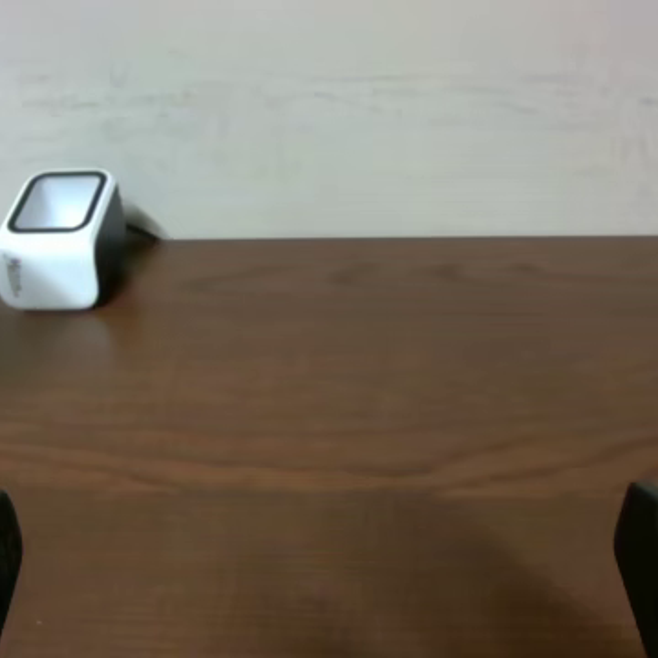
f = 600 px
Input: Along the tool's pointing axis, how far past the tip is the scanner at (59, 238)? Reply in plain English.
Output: The approach depth from the fingertips to the scanner at (59, 238) is about 37.7 centimetres.
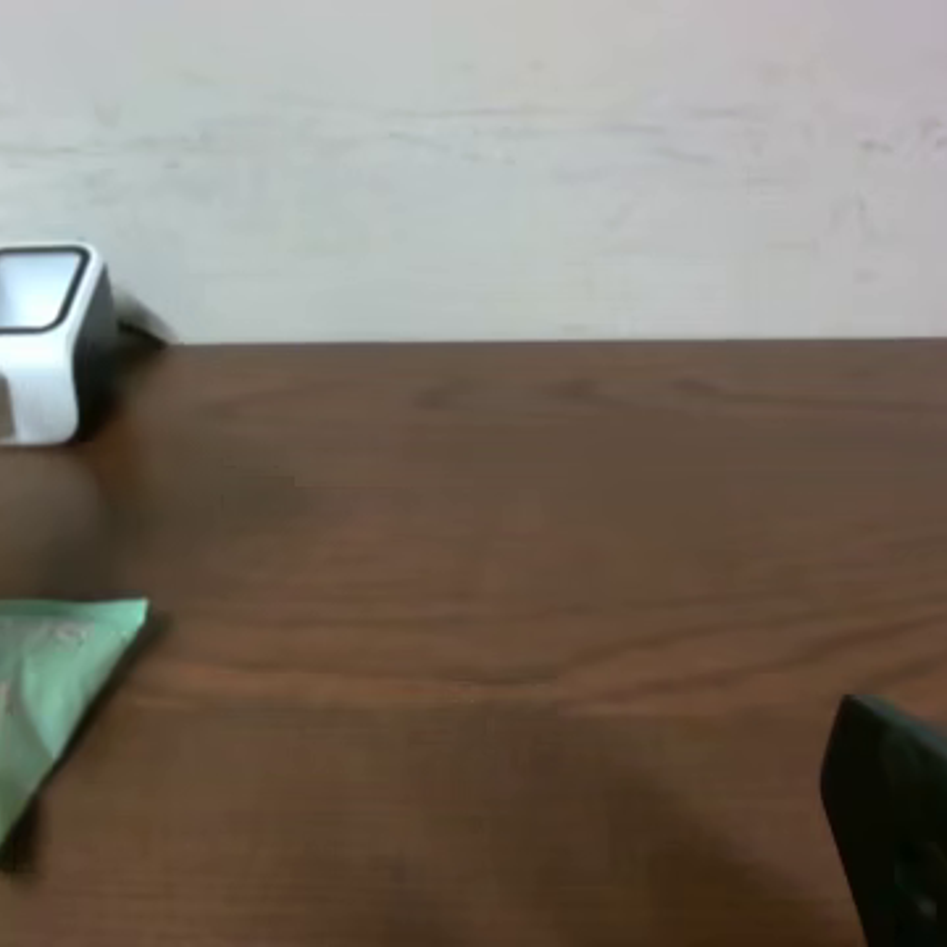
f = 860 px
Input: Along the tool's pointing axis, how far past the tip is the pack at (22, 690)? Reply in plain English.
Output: The approach depth from the fingertips to the pack at (22, 690) is about 15.9 centimetres.
